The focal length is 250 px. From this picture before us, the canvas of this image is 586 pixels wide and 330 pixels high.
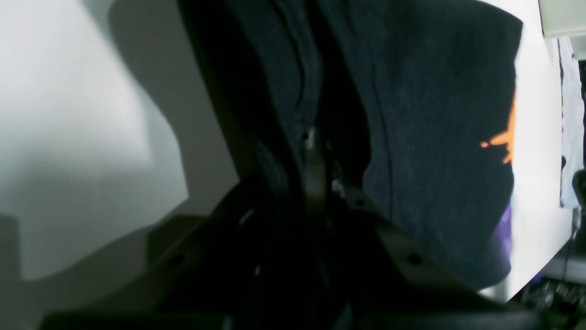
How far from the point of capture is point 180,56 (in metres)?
0.102

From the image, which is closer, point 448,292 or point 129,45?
point 448,292

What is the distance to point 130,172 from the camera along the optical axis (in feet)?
0.307

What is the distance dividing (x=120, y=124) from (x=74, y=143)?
0.049 feet

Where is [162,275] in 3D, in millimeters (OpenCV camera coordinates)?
(-31, 25, 56)

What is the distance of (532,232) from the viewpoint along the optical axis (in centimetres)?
39.7

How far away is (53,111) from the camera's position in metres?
0.081

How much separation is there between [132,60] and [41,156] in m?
0.045

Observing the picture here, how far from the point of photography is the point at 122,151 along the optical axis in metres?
0.092

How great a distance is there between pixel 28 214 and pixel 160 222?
39mm

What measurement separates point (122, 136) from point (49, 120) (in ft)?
0.068

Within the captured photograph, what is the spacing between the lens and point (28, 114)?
0.255 feet

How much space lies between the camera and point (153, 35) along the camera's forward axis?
3.84 inches

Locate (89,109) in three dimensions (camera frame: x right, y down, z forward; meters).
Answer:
(-0.073, -0.020, 0.086)

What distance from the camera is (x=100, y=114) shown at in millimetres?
88

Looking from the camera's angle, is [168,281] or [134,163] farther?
[134,163]

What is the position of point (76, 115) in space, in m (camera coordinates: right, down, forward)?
(-0.076, -0.018, 0.084)

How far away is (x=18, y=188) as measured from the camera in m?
0.077

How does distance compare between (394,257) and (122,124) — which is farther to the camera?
(122,124)

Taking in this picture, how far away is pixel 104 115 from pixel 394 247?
106 millimetres

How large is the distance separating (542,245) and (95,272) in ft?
2.050
